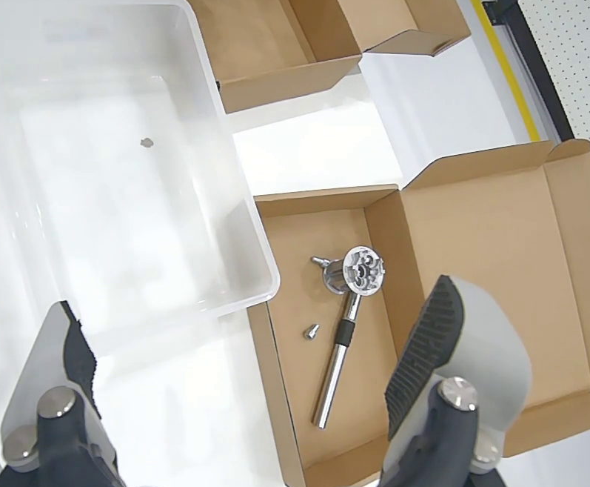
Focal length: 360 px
How far is it from the small screw at [310, 332] over to point [508, 52]?
Answer: 180.3 centimetres
I want to know how far the small screw at [310, 332] is from the camera.
Answer: 43.0 centimetres
Relative to the camera, is the steel rod at [334, 370] farther off than point [508, 52]? (yes/no)
Answer: no
Distance from camera to point [288, 182]: does it exceed 90 centimetres? (yes/no)
Answer: no
If you stretched a string from the steel rod at [334, 370] straight to point [27, 301], how long would it be?
Answer: 33.9 centimetres
Camera-to-point [112, 153] range?
Answer: 37.0 centimetres
does point [27, 301] exceed 80 centimetres in distance from the camera
(yes/no)
Answer: no
how far apart point [288, 182] and point [83, 36]
Answer: 26.9 centimetres
